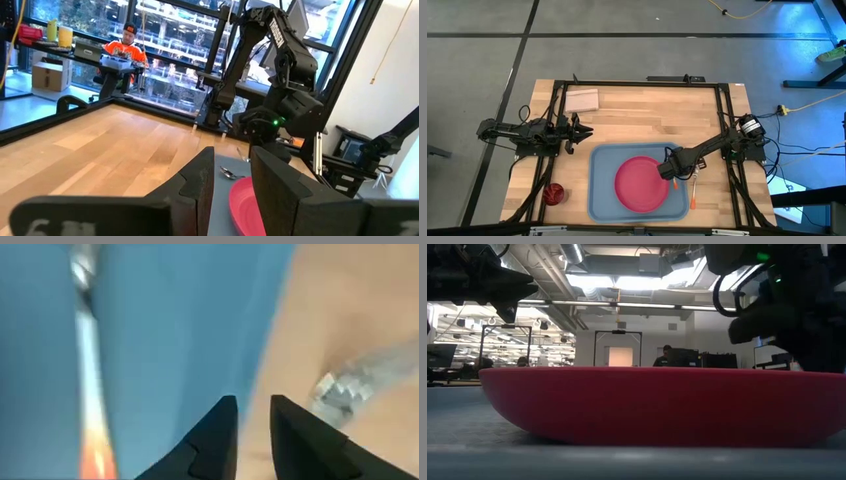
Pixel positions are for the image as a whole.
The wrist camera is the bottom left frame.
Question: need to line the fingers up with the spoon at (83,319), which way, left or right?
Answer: left

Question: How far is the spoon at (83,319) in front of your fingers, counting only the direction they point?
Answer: around 0.7 in

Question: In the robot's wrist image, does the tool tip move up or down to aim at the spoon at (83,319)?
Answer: up

